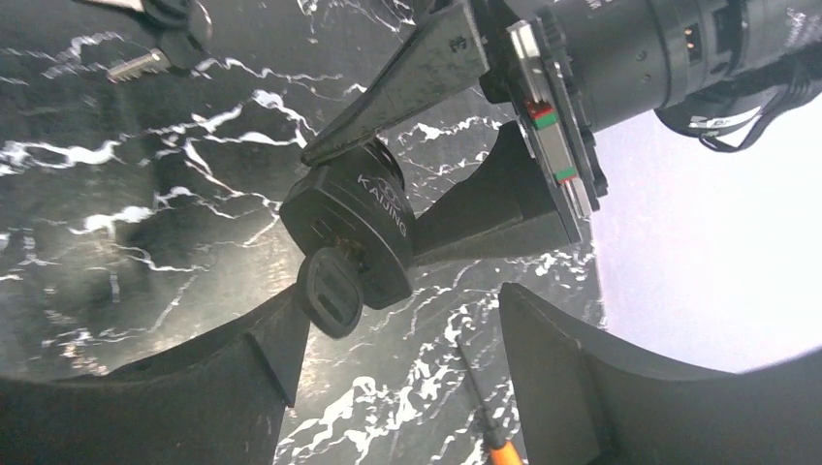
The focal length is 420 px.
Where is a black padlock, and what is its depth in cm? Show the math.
Position in the image: (346, 212)
Endpoints: (327, 164), (393, 304)
Apparent span = sqrt((393 - 327)**2 + (304 - 164)**2) = 155 px
Physical span ~ 5.7 cm
Distance = focal length * physical span / apparent span = 420 * 5.7 / 155 = 15.4 cm
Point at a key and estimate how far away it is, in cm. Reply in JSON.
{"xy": [167, 18], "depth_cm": 23.1}
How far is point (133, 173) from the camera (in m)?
0.218
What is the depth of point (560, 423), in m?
0.090
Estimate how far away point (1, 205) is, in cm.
18.1
